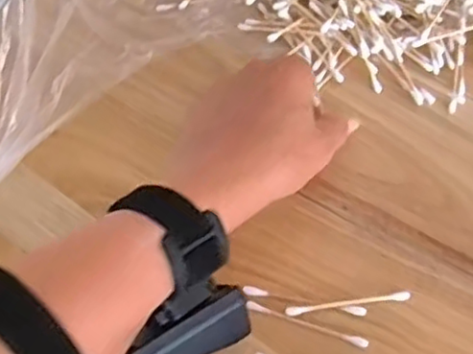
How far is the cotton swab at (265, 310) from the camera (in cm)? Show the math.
Edge pixels: (247, 304), (368, 345)
True span ≈ 7.3 cm
Span in pixels = √((368 - 247)² + (345 - 304)²) = 128 px
Focal length ≈ 650 px
Distance from the camera = focal length · true span / span in pixels = 650 · 7.3 / 128 = 37.1 cm
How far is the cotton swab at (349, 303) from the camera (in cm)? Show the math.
Edge pixels: (285, 312), (410, 295)
True span ≈ 7.3 cm
Span in pixels = √((410 - 285)² + (312 - 295)²) = 126 px
Distance from the camera = focal length · true span / span in pixels = 650 · 7.3 / 126 = 37.7 cm
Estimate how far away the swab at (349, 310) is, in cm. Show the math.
Edge pixels: (242, 290), (366, 314)
True span ≈ 7.3 cm
Span in pixels = √((366 - 242)² + (314 - 290)²) = 126 px
Distance from the camera = focal length · true span / span in pixels = 650 · 7.3 / 126 = 37.7 cm
